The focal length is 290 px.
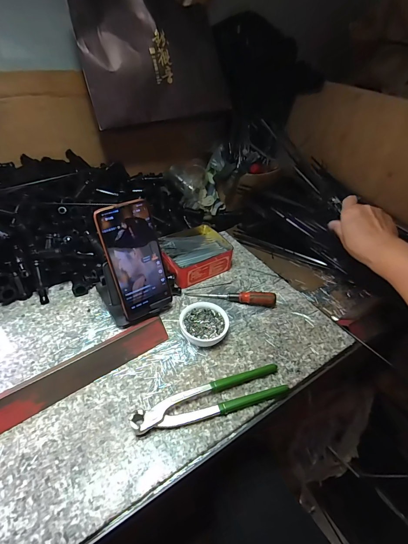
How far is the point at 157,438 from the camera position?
33.5 centimetres

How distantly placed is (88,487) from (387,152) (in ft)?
2.543

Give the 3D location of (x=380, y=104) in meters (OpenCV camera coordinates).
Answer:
(0.373, -0.354, 0.615)

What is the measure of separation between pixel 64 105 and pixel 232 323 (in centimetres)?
54.0

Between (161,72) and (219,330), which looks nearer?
(219,330)

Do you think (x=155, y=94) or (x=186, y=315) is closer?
(x=186, y=315)

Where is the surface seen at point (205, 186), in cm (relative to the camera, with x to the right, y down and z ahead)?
(0.3, -23.5, 80.1)

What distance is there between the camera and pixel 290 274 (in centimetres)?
62.8

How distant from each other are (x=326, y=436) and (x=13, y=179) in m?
0.970

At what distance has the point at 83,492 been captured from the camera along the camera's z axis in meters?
0.293

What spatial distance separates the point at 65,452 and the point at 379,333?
1.147m

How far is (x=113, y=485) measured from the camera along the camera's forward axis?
0.300m

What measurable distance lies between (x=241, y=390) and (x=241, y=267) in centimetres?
25.8

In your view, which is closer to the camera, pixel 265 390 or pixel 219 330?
pixel 265 390

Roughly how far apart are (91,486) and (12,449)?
10.0 cm

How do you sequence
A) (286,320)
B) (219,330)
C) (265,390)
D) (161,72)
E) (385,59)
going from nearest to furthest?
(265,390)
(219,330)
(286,320)
(161,72)
(385,59)

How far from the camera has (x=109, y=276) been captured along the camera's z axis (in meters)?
0.412

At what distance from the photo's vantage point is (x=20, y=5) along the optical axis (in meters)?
0.528

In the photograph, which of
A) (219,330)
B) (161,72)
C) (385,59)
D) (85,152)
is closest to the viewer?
(219,330)

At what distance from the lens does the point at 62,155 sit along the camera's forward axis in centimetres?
61.5

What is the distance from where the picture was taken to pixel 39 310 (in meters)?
0.466

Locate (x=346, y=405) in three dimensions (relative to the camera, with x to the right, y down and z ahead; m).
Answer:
(0.380, 0.356, 0.775)

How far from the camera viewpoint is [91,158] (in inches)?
25.69
